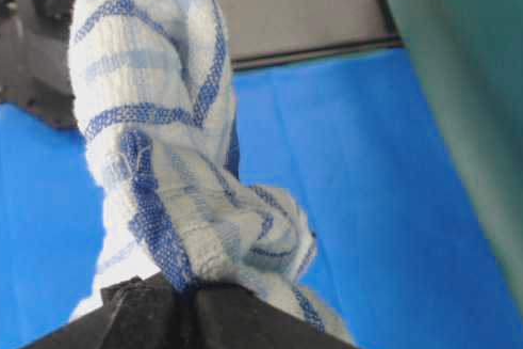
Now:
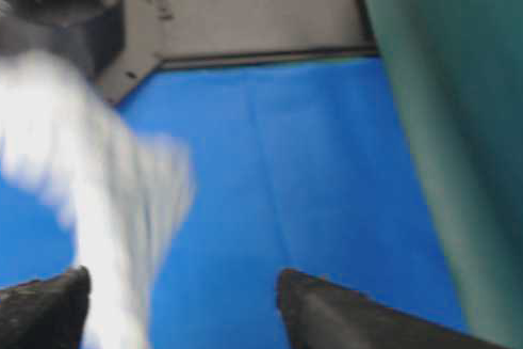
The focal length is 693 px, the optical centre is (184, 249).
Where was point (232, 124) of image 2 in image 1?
[259, 124]
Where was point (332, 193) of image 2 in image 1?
[366, 185]
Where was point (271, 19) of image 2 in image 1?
[291, 20]
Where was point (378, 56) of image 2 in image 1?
[402, 46]
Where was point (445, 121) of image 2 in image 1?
[476, 101]
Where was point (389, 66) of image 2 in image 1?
[414, 55]
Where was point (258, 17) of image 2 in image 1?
[278, 19]
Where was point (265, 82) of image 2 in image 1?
[290, 81]
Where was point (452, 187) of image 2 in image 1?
[489, 168]
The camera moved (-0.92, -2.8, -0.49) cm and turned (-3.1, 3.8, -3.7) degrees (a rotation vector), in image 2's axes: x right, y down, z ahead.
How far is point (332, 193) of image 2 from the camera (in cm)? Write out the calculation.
Same point in image 1: (366, 185)
Lens distortion: small
With the camera's turn undone = (366, 185) rotated by (3.1, -3.8, 3.7) degrees = (323, 159)
Disparity in y = 159 - 193 = -34 px
Pixels from centre = 159 - 249 = -90 px
Depth = (focal length × move down - pixels from centre × move ahead) / disparity = (693 × (-2.8) - (-90) × (-0.49)) / (-34) = (-1940.4 - 44.1) / (-34) = -1984.5 / (-34) = 58.4 cm
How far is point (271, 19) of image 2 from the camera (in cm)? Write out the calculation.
Same point in image 1: (291, 20)
Lens distortion: small
With the camera's turn undone = (291, 20) rotated by (3.1, -3.8, 3.7) degrees = (262, -14)
Disparity in y = -14 - 19 = -33 px
Pixels from centre = -14 - 249 = -263 px
Depth = (focal length × move down - pixels from centre × move ahead) / disparity = (693 × (-2.8) - (-263) × (-0.49)) / (-33) = (-1940.4 - 128.87) / (-33) = -2069.27 / (-33) = 62.7 cm
